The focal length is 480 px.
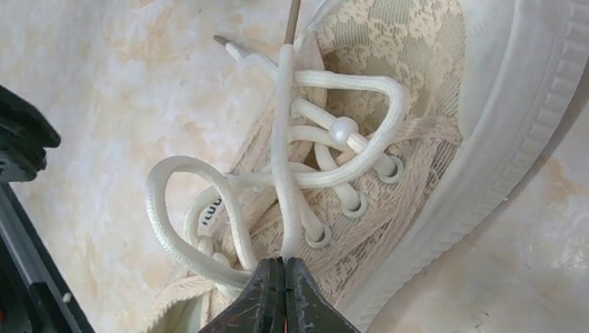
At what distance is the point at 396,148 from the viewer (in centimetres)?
15.1

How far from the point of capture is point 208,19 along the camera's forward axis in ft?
0.997

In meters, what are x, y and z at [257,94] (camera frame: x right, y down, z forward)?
(-0.020, -0.039, 0.268)

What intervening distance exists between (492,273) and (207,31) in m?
0.218

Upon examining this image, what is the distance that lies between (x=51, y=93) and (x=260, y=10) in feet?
0.888

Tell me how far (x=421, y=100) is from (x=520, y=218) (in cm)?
5.7

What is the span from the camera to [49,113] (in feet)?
1.468

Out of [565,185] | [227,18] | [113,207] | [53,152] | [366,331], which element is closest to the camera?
[565,185]

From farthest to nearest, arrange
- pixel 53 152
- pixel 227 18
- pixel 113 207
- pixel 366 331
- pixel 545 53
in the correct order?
pixel 53 152
pixel 113 207
pixel 227 18
pixel 366 331
pixel 545 53

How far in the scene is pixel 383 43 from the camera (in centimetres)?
17.0

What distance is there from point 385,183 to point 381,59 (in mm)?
49

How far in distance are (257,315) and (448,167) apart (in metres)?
0.081

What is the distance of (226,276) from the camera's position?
15.2cm

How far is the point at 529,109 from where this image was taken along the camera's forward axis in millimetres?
146

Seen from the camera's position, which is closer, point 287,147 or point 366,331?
point 287,147

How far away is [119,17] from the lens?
37.7cm

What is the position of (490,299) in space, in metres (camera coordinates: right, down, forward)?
(0.073, 0.049, 0.174)

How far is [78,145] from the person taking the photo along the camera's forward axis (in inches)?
15.79

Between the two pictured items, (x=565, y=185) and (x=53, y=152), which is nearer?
(x=565, y=185)

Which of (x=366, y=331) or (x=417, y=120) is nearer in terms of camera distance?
(x=417, y=120)

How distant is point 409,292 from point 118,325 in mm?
232

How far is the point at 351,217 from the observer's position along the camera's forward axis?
15.5cm

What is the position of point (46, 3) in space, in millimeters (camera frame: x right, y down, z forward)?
(-240, -157, 475)
